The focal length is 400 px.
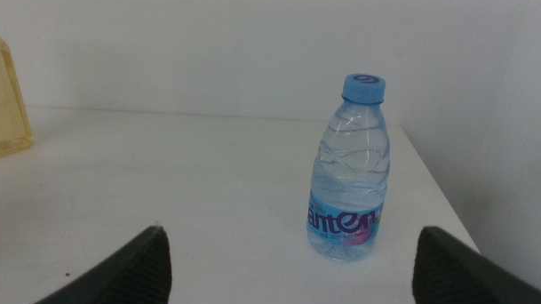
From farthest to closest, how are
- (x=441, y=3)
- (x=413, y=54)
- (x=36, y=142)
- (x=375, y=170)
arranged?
(x=413, y=54)
(x=441, y=3)
(x=36, y=142)
(x=375, y=170)

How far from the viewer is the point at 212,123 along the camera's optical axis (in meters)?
0.63

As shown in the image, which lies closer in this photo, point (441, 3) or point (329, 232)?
point (329, 232)

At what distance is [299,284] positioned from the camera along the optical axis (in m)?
0.35

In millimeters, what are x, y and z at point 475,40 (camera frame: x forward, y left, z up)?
(596, -304, 165)

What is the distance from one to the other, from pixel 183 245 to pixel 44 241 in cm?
12.5

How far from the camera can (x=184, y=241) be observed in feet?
1.26

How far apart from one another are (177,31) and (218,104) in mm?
129

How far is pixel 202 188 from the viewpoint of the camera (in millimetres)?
466

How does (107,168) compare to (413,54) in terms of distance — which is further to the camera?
(413,54)

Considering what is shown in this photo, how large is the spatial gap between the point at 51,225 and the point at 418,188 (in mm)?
414

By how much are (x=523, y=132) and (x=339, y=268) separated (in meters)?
0.38

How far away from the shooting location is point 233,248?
0.38 m

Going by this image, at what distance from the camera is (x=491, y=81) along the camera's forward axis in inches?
24.69

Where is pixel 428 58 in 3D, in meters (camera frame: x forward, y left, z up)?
(0.611, -0.240, 0.142)

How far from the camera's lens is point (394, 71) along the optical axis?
62.3 cm

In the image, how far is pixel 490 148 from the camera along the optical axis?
65.7cm

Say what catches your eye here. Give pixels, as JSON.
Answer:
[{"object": "water bottle", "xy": [351, 171]}]
